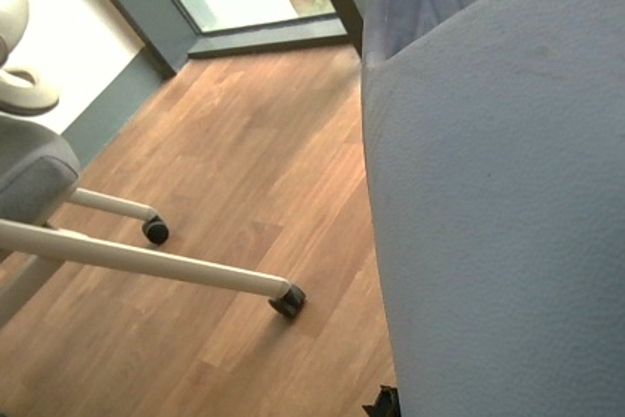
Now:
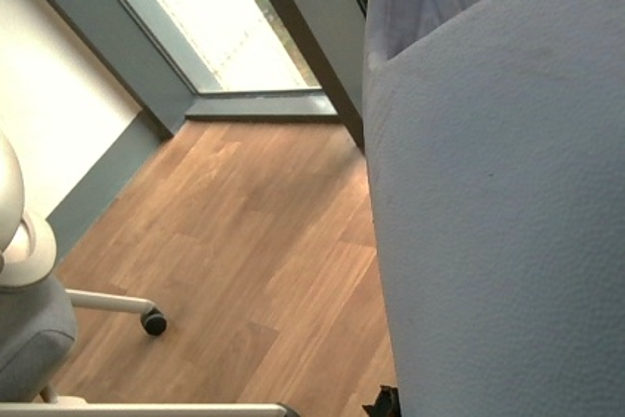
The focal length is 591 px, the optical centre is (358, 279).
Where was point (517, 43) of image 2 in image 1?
moved
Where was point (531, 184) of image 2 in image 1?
moved
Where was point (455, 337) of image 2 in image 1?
moved
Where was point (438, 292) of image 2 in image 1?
moved
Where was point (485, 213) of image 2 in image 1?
moved
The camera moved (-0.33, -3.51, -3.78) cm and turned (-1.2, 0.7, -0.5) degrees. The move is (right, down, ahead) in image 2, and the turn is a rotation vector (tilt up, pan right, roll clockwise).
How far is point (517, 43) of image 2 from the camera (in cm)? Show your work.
Match in image 1: it moved, so can't triangulate
Depth: about 6.8 cm
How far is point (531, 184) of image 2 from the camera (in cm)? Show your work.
Match in image 1: it moved, so can't triangulate
Depth: about 6.6 cm
